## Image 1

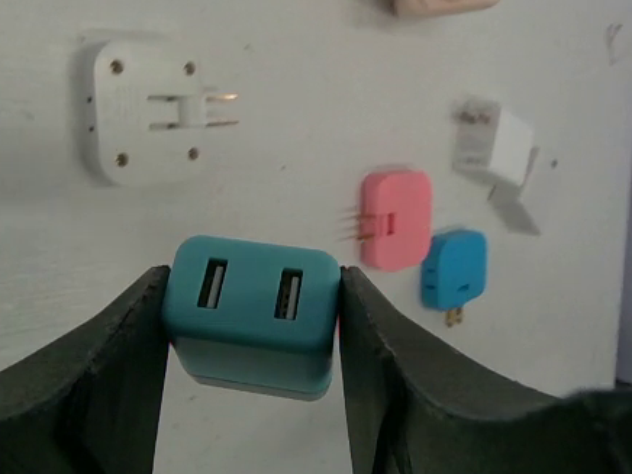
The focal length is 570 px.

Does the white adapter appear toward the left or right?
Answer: left
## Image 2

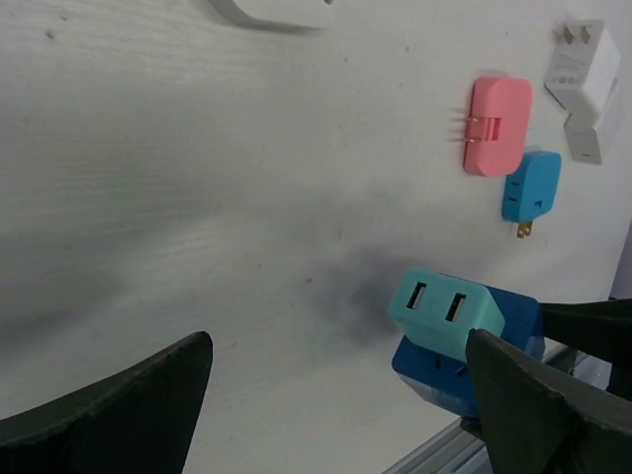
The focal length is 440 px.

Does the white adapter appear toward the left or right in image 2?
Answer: right
